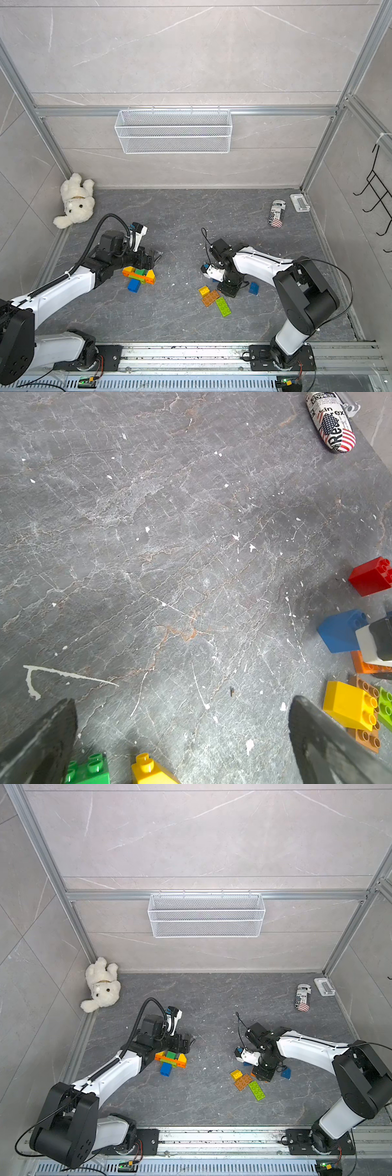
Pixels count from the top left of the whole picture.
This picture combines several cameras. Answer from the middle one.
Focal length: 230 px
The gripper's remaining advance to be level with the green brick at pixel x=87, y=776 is 1.0 centimetres.
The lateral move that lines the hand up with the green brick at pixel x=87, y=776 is 5.6 centimetres to the left.
